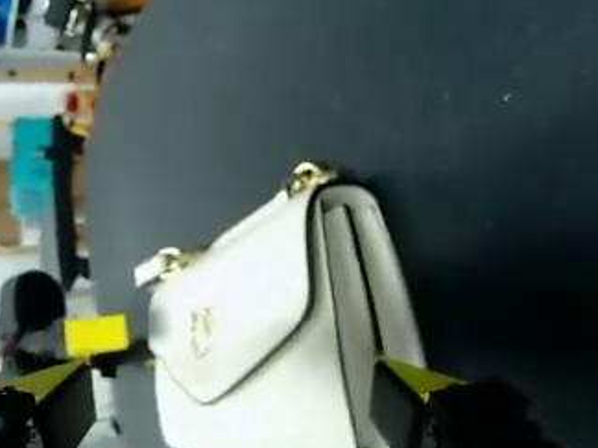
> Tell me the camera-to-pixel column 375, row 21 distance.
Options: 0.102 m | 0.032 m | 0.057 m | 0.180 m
0.180 m
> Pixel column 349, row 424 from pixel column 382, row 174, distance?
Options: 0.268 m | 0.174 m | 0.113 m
0.113 m
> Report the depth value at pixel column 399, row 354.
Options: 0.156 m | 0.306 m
0.156 m
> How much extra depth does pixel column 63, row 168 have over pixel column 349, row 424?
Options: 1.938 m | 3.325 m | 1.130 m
1.130 m
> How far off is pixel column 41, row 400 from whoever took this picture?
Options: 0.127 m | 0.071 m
0.071 m
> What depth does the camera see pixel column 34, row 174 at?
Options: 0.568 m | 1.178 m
1.178 m
